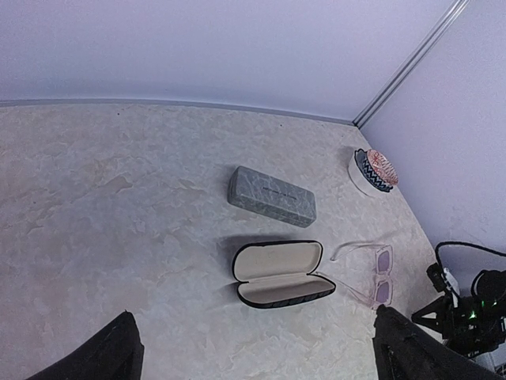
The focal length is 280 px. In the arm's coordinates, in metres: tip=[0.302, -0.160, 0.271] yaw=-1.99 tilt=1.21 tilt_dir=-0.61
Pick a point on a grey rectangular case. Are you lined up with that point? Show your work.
Grey rectangular case: pixel (255, 191)
Where the gripper would land, going straight down: (159, 364)
Gap right in the image ≈ 0.113 m
Gap up in the image ≈ 0.276 m
Image right, in the arm's axes = (cos(yaw), sin(yaw)) = (cos(-1.99), sin(-1.99)) = (-0.407, -0.913)
Image up, in the arm's axes = (-sin(yaw), cos(yaw)) = (0.913, -0.407)
Move = gap right * image right + gap up * image up = 0.113 * (-0.407, -0.913) + 0.276 * (0.913, -0.407) = (0.206, -0.216) m
Goal = tip + move = (0.302, -0.160) + (0.206, -0.216) = (0.508, -0.376) m
Distance to move = sqrt(0.206^2 + (-0.216)^2) = 0.298 m
Lined up (within 0.02 m)? 0.298 >= 0.02, so no
